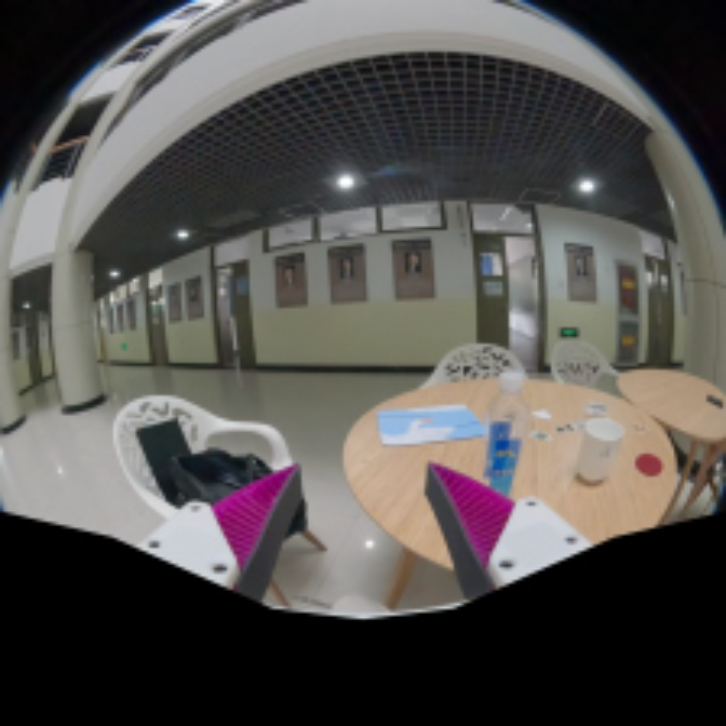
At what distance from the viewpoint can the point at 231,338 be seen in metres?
5.023

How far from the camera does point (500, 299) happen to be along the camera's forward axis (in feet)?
13.635

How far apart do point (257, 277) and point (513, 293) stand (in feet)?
14.451

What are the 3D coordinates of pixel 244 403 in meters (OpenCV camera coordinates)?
(-1.467, 0.511, 3.270)

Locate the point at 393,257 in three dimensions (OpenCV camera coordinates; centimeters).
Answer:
(47.1, -162.5, 420.2)

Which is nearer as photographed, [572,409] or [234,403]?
[572,409]

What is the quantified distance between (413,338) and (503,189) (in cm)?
273.8

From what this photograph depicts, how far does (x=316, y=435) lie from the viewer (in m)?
2.422

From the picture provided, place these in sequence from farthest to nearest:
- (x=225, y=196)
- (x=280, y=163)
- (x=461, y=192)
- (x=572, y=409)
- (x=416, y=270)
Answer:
1. (x=416, y=270)
2. (x=461, y=192)
3. (x=225, y=196)
4. (x=280, y=163)
5. (x=572, y=409)

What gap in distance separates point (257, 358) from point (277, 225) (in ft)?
7.885

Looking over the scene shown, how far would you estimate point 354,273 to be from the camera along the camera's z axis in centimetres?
436.3

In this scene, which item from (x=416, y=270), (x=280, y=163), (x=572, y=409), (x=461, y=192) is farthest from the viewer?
(x=416, y=270)

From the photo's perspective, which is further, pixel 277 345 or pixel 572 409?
pixel 277 345

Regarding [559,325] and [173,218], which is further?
[559,325]

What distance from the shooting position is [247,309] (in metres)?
4.835

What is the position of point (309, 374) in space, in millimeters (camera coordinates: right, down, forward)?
(-893, 202, 4640)

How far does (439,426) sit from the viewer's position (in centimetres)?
68.2

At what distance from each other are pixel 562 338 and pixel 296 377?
177.07 inches

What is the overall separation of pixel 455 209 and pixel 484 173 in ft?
3.901

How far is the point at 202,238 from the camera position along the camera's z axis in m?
3.937

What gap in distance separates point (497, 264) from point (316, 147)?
3.290 meters

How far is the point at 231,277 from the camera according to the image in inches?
187.33

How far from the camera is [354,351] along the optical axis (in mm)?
4639
